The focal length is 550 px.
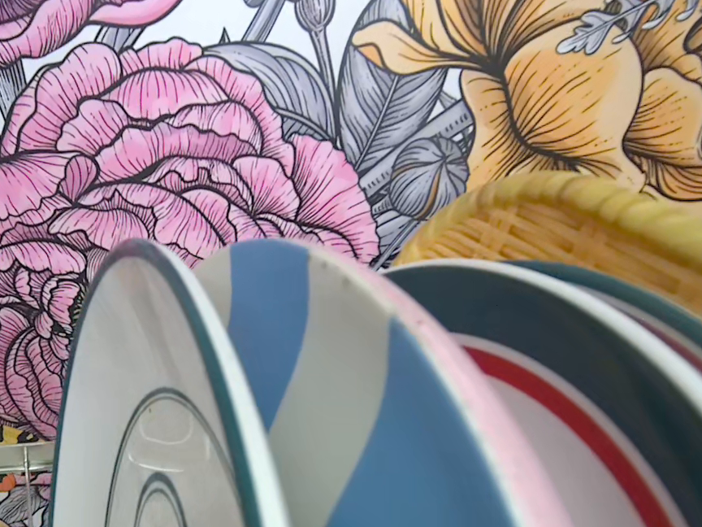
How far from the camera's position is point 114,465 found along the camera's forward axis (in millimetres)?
144

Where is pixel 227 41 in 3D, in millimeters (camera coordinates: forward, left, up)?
(336, 75, 120)

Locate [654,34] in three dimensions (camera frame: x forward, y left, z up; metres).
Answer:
(0.411, -0.164, 0.118)

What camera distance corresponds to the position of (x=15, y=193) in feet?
1.05

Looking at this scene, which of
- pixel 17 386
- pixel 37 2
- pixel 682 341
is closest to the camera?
pixel 682 341

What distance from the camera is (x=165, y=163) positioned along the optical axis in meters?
0.34

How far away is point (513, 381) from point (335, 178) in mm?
248

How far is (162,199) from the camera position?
34.9 cm

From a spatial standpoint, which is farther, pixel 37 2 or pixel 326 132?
pixel 326 132

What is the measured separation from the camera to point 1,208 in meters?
0.32

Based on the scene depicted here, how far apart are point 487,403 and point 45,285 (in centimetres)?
34.3

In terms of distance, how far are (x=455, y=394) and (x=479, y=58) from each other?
330 millimetres

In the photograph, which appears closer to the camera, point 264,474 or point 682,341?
point 264,474

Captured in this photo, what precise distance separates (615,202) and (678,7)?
0.887 ft

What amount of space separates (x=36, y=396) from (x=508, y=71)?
376 mm

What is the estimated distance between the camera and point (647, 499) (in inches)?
4.91

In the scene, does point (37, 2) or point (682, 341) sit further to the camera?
point (37, 2)

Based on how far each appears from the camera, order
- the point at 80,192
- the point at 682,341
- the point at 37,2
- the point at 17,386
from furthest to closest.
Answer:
1. the point at 17,386
2. the point at 80,192
3. the point at 37,2
4. the point at 682,341

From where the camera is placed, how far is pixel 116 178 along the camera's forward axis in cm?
33.7

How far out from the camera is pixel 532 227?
0.691 ft

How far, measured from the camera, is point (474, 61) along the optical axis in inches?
15.14

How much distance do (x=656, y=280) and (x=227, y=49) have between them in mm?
252

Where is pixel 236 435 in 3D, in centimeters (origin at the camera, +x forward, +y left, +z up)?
(7.1, 1.5, -2.2)
